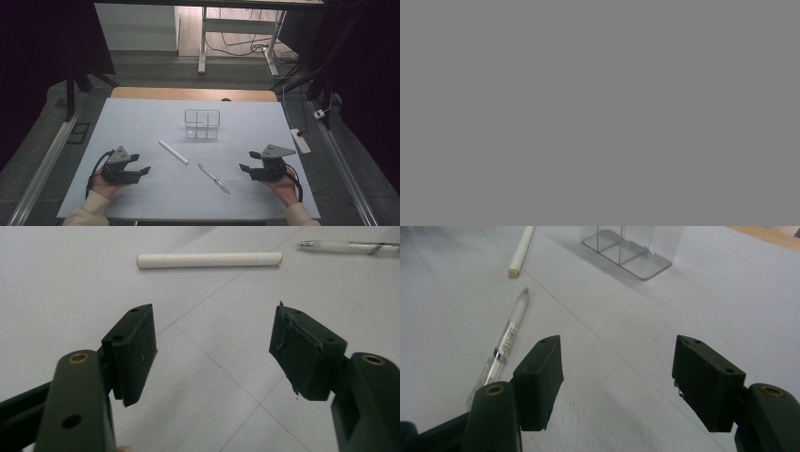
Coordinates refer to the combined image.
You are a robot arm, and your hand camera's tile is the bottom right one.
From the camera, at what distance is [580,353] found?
0.184 meters

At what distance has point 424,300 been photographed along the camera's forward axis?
8.98 inches

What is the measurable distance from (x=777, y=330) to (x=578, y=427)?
0.210m

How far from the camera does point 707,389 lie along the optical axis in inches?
2.94

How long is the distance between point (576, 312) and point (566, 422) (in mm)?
110

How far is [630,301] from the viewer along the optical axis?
224mm

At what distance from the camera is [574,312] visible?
0.214 m

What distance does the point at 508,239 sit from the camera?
30.8 cm

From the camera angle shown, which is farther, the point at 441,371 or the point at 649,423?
the point at 441,371

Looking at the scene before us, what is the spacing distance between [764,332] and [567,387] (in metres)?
0.194

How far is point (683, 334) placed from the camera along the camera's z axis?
196mm

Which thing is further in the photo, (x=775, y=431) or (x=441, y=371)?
(x=441, y=371)

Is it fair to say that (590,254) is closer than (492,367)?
No

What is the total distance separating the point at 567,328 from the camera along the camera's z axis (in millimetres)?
201

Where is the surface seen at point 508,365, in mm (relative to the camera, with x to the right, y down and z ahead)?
(-80, 23, 178)

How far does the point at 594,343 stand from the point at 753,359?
0.466ft

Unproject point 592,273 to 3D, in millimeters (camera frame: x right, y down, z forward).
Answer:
(-9, -81, 254)
